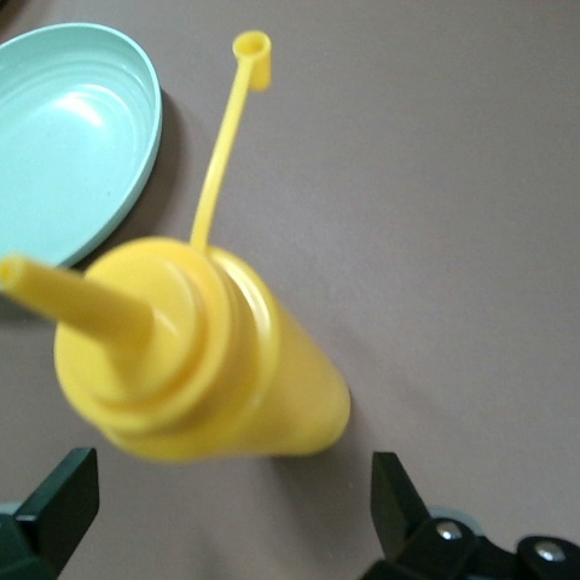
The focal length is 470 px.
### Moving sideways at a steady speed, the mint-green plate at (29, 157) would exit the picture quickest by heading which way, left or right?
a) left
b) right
a

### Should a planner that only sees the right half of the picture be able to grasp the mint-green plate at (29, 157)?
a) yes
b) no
b

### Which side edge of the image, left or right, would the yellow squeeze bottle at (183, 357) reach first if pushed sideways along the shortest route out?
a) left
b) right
a

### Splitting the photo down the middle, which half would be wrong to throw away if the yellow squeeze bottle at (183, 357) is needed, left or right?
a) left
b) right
a

